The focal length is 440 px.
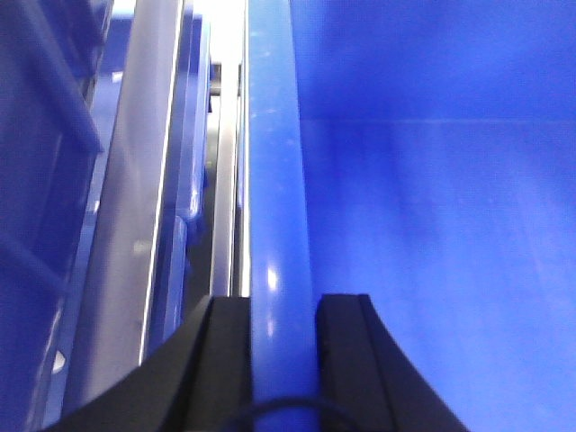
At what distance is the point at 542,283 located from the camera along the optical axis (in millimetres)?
282

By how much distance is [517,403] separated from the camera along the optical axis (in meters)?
0.250

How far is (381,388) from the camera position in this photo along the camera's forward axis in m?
0.077

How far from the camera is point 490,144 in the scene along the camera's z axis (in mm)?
330

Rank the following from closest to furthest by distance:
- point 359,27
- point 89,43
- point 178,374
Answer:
point 178,374 < point 359,27 < point 89,43

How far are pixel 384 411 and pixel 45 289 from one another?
0.733 feet

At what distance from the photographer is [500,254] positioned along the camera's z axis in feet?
0.931

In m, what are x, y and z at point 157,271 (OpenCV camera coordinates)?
(-0.070, 0.044, 0.261)

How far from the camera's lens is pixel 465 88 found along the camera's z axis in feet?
0.936

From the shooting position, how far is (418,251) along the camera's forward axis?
279 millimetres

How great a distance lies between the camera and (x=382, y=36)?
25.1cm

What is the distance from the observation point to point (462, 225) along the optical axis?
0.955 feet

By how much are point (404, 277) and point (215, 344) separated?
207 millimetres

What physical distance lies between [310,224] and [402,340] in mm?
99

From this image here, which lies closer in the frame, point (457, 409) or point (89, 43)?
point (457, 409)

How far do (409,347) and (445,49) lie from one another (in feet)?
0.589

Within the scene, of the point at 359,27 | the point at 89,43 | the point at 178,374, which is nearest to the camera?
the point at 178,374

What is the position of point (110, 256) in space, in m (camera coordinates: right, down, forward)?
(-0.096, 0.035, 0.256)

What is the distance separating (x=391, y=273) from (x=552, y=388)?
10.8 centimetres

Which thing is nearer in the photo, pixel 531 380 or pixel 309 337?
pixel 309 337

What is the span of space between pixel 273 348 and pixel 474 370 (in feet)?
0.700

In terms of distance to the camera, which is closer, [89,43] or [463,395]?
[463,395]

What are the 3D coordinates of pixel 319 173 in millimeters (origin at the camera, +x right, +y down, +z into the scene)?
(30, -17, 327)
